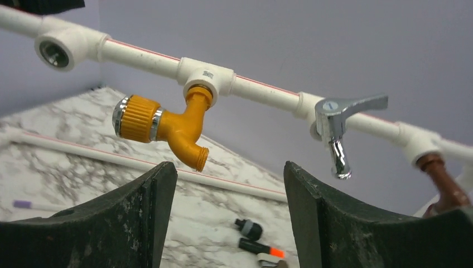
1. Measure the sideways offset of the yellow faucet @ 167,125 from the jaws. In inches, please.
2.1 inches left to line up with the yellow faucet @ 167,125.
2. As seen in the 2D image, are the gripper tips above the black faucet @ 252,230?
Yes.
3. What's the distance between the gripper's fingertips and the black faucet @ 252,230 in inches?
It measures 17.7 inches.
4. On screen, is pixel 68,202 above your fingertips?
No.
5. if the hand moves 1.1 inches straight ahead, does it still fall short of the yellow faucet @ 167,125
yes
